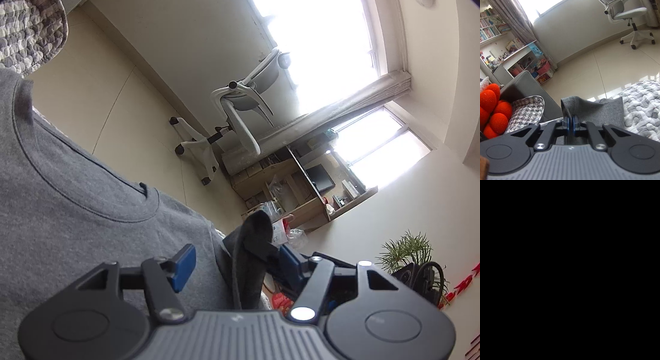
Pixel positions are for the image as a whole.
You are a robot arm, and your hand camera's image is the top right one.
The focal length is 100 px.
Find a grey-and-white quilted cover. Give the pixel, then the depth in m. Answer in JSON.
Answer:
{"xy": [652, 105], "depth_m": 0.145}

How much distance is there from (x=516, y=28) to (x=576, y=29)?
1088 mm

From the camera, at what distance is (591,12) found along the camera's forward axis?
1.341m

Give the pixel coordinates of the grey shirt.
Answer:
[597, 109]

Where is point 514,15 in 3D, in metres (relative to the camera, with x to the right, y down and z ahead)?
(-0.988, -1.334, 1.263)

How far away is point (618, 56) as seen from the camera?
1.095 metres

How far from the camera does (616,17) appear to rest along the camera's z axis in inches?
36.69

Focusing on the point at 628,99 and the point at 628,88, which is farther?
the point at 628,88

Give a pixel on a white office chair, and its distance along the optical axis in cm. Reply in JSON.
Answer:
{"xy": [634, 28], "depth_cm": 98.7}

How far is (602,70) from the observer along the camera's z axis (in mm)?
1086

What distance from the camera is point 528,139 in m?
0.062

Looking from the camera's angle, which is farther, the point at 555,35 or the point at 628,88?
the point at 555,35

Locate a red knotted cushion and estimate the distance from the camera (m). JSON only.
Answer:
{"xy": [489, 109], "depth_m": 0.420}

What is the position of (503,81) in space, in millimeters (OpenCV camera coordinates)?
(-806, -101, 1058)

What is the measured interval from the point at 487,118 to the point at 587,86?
90.2 centimetres

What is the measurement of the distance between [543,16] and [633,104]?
6.371ft

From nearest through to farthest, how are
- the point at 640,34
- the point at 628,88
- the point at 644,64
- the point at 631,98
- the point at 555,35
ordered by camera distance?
1. the point at 631,98
2. the point at 628,88
3. the point at 644,64
4. the point at 640,34
5. the point at 555,35

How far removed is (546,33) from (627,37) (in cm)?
137.2

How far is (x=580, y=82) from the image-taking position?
1.179 meters

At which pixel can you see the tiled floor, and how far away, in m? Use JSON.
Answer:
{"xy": [618, 65], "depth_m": 0.988}

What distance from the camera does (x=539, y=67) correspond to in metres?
1.735

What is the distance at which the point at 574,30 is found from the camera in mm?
1578
